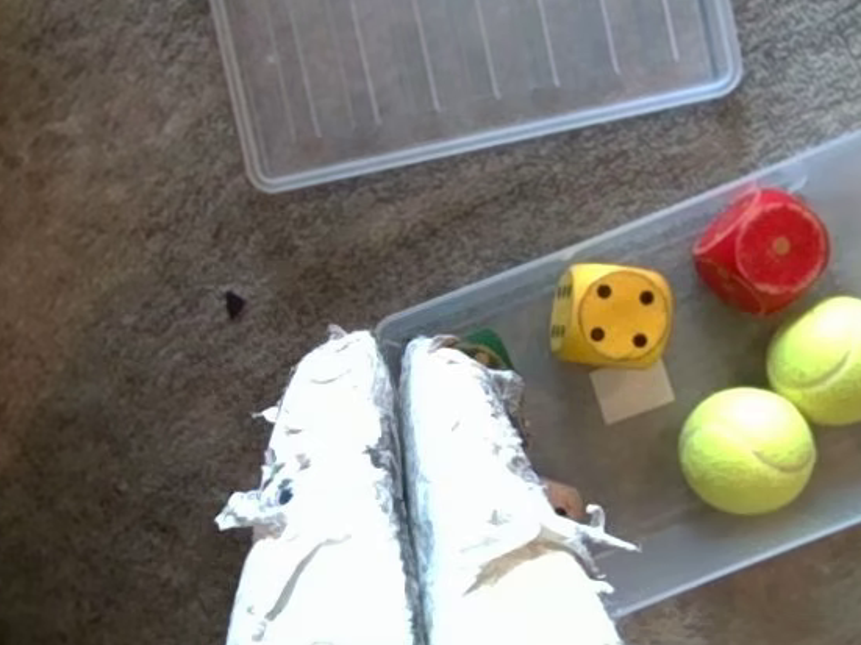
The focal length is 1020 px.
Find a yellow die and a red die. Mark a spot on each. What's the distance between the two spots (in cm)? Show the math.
Yellow die: pixel (618, 305), depth ≈ 51.3 cm
Red die: pixel (763, 247), depth ≈ 51.4 cm
Offset in the image plane ≈ 8.0 cm
Depth offset = 51.4 − 51.3 = 0.1 cm
Distance = √(offset in the image plane² + depth offset²) = √(8.0² + 0.1²) = 8.0 cm
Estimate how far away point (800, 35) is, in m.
0.54
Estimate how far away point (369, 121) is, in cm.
56.4
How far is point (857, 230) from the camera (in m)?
0.53
